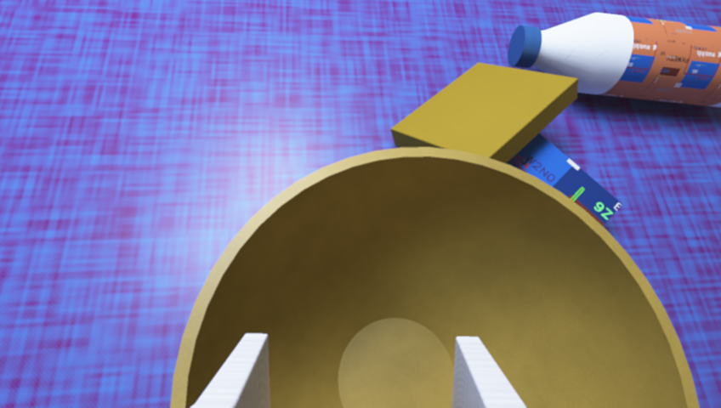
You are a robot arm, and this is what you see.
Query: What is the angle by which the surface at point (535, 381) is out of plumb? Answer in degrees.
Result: 36
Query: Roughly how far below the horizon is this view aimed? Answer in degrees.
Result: 66
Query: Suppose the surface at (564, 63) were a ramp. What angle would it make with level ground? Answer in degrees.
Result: 74
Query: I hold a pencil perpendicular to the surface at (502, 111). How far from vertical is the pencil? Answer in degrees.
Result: 33
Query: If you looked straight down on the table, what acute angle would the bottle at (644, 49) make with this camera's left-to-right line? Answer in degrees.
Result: 2
